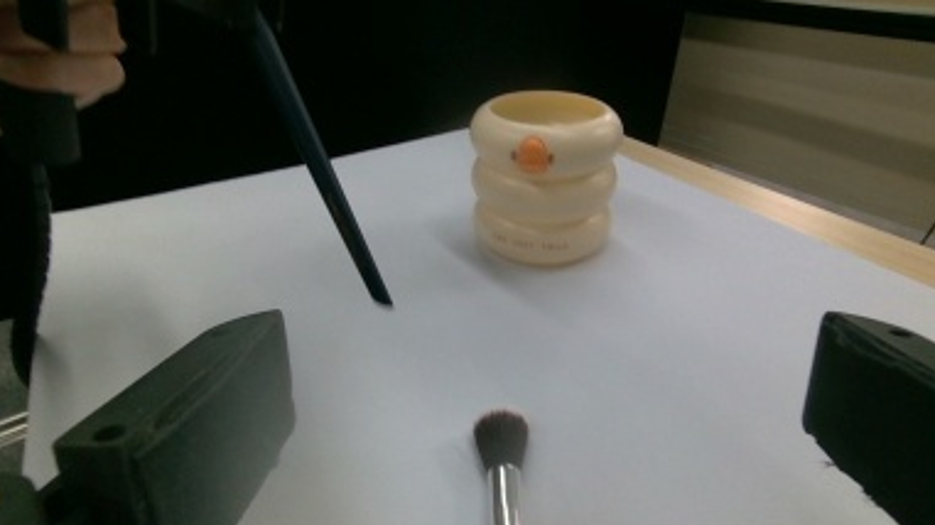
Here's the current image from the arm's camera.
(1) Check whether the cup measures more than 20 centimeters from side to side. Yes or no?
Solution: no
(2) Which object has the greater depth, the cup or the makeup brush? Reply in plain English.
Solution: The cup lies farther out.
